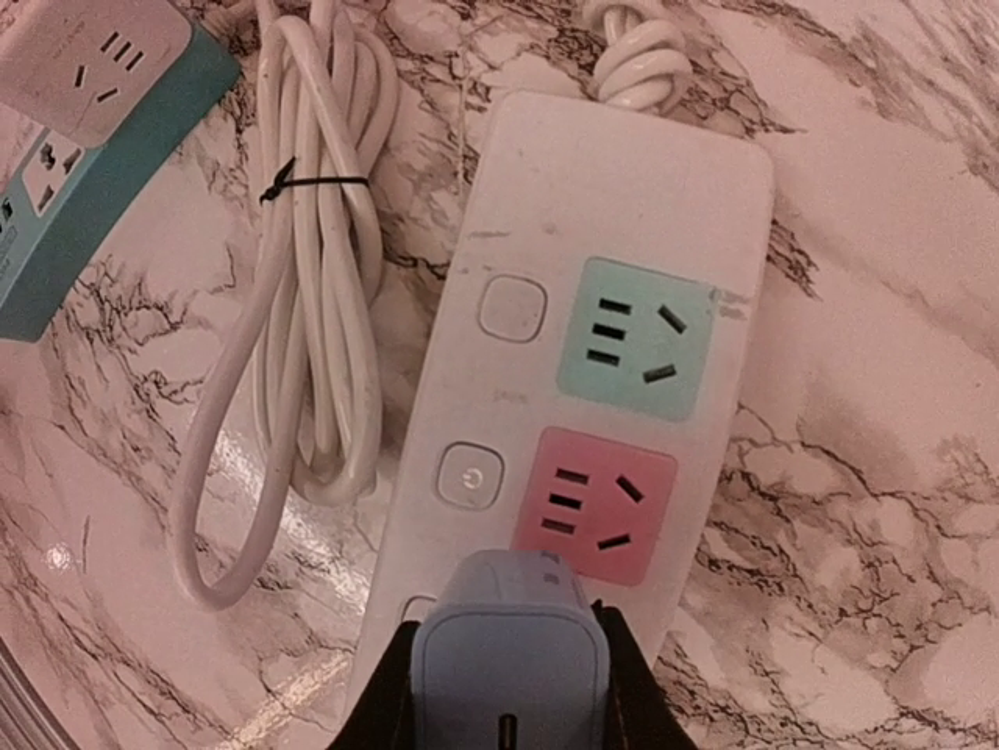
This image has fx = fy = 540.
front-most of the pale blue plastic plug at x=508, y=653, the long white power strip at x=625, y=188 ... pale blue plastic plug
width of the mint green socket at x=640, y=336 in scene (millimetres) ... 34
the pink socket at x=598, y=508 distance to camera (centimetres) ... 12
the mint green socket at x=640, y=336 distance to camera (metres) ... 0.12
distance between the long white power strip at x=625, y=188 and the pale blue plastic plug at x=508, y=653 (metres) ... 0.11
